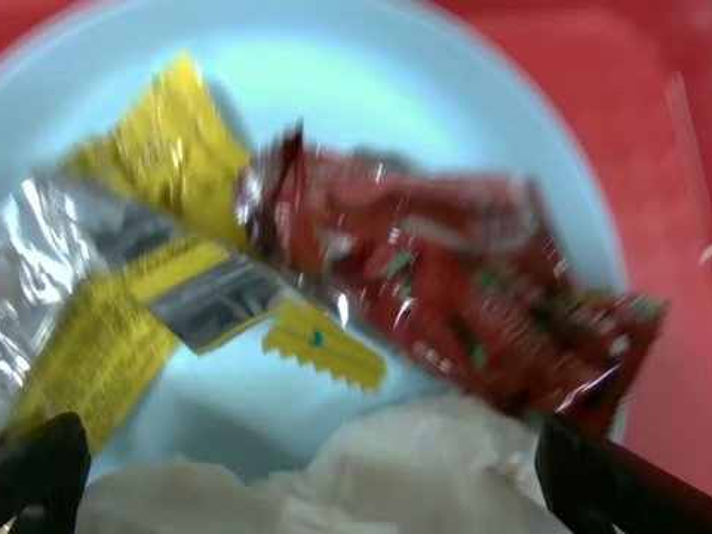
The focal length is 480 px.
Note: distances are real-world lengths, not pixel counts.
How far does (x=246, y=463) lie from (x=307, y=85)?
0.355 ft

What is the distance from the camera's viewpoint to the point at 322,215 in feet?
0.364

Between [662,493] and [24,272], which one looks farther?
[24,272]

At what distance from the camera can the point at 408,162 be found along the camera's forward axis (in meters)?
0.149

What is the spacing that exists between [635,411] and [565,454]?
103 millimetres

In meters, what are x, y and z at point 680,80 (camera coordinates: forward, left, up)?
(0.183, -0.117, 0.067)

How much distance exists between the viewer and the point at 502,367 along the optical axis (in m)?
0.125

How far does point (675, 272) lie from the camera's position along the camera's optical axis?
0.595 ft

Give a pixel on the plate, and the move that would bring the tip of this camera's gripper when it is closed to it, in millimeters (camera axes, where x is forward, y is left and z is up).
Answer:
(436, 74), offset (48, -32, 90)

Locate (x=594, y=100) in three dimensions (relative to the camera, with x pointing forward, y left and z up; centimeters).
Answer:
(17.6, -8.4, 5.9)

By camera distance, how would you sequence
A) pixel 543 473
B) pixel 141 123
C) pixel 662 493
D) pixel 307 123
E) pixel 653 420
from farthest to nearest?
pixel 653 420 > pixel 307 123 > pixel 141 123 > pixel 543 473 > pixel 662 493

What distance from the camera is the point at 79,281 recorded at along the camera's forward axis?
10.3 cm

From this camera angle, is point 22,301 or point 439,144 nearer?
point 22,301

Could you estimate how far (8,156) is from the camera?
0.108 metres

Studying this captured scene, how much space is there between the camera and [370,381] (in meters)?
0.140

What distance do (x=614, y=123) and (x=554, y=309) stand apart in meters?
0.093

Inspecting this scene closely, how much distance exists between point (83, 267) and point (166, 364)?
35mm

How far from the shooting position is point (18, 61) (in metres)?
0.102
